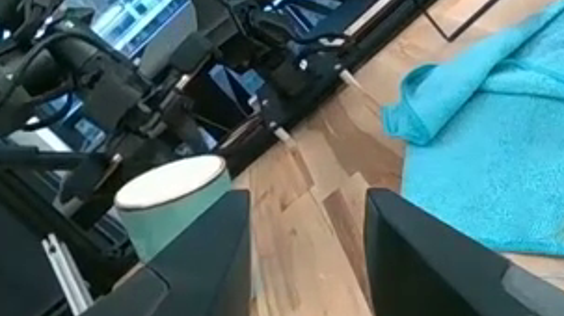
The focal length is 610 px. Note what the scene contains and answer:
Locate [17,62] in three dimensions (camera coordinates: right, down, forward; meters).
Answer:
(-0.223, -0.081, 0.491)

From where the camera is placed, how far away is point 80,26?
1.751 ft

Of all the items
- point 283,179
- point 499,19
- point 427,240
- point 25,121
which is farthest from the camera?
point 283,179

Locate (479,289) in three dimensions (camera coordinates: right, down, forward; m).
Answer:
(0.022, 0.015, 0.071)

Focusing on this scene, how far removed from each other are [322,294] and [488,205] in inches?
5.61

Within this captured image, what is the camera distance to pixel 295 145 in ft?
2.396

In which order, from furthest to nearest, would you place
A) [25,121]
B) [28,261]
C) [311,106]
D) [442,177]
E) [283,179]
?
[28,261] → [311,106] → [283,179] → [25,121] → [442,177]

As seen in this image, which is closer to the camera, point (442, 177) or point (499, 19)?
point (442, 177)

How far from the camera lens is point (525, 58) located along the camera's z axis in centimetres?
48.1

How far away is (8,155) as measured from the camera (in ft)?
2.426

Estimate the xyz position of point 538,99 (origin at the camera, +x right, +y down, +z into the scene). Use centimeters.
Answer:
(18.5, -4.3, 43.8)

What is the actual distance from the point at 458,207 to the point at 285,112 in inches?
15.12

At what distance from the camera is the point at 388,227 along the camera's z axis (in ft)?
0.299

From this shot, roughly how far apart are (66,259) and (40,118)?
30.4 centimetres

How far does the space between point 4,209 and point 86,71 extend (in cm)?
32.8

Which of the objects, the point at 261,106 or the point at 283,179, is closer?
the point at 283,179

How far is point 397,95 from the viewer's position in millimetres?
633

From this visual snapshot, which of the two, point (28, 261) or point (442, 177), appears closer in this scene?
point (442, 177)

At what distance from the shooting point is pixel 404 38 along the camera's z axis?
738 millimetres

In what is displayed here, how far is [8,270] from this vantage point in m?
2.508

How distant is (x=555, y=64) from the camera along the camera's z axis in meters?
0.449

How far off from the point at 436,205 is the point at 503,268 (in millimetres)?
368
